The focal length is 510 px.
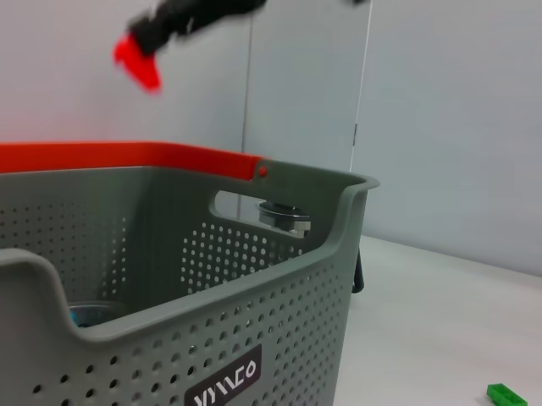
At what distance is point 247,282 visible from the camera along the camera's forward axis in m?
0.251

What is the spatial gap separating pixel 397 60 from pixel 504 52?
0.170 m

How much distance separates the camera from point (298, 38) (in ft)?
2.363

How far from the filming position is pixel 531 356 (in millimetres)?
550

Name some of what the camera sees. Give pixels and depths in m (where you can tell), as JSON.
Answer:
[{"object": "green block", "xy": [506, 394]}, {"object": "bin", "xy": [253, 321], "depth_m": 0.270}]

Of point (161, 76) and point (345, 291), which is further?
point (161, 76)

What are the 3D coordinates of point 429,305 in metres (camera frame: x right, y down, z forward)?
(0.209, 0.127, 0.662)

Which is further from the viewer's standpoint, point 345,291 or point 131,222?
point 131,222

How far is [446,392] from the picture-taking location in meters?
0.468

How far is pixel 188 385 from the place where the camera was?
23.7cm

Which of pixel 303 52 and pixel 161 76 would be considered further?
pixel 303 52

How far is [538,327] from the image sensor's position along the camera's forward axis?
0.625 metres

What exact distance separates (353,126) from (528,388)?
22.04 inches

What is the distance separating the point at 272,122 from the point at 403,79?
1.050ft

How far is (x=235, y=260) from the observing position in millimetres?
483

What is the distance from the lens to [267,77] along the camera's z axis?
26.67 inches

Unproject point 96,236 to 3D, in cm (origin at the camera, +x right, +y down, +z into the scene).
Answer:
(-15.5, 2.8, 47.6)

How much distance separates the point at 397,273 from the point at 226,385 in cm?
56.2
